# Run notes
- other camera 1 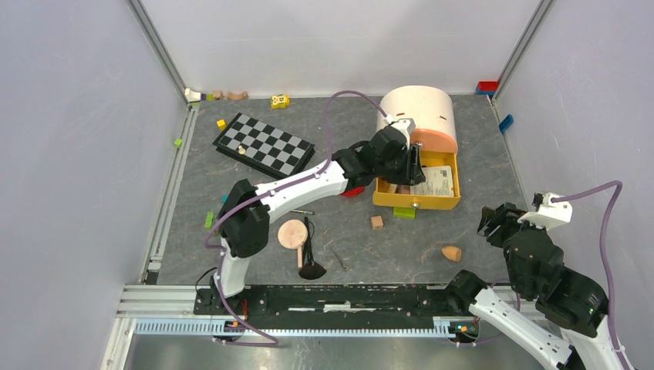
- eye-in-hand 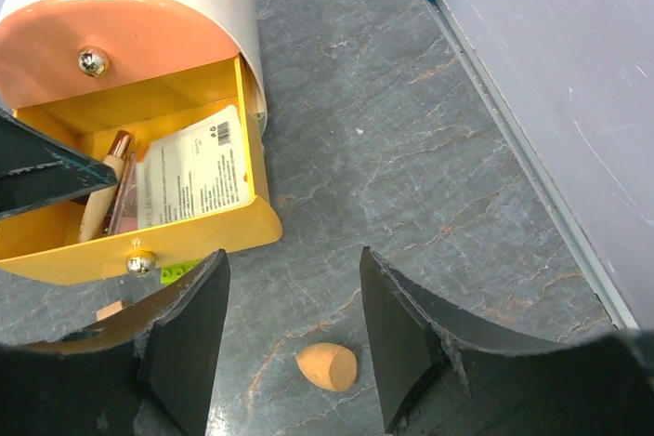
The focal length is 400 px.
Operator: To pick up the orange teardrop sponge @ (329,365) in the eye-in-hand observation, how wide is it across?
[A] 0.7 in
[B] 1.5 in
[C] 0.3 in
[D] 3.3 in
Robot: B
